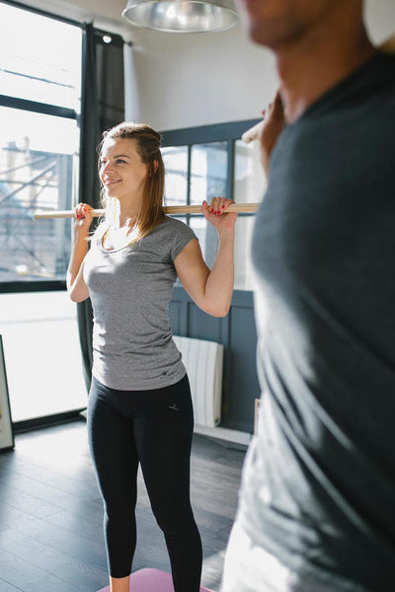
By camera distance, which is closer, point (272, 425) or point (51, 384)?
point (272, 425)

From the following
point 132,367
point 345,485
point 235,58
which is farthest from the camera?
point 235,58

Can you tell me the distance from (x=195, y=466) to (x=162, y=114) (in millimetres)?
2361

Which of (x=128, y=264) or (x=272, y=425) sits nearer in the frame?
(x=272, y=425)

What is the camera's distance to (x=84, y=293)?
2.24 m

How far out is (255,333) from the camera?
4.19 metres

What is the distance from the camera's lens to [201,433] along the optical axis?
14.4ft

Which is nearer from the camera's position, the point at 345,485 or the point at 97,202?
the point at 345,485

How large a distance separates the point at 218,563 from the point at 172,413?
1109mm

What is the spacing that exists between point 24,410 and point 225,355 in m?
1.45

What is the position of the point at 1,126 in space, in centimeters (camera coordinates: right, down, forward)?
(-123, -106, 430)

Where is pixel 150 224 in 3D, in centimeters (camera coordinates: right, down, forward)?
(-13, -20, 196)

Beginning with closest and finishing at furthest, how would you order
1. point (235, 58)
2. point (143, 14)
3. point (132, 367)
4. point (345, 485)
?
point (345, 485), point (132, 367), point (143, 14), point (235, 58)

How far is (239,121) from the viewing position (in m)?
4.20

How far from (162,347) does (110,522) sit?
1.73 feet

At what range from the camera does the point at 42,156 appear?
4582 mm

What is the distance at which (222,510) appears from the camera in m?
3.19

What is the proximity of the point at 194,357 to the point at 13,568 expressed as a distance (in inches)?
77.9

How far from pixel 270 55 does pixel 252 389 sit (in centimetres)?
202

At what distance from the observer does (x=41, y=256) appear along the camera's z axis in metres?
4.62

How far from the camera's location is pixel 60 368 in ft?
16.0

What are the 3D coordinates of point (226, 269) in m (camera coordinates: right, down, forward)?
(0.08, -0.07, 1.84)

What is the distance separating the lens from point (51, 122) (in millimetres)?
4586
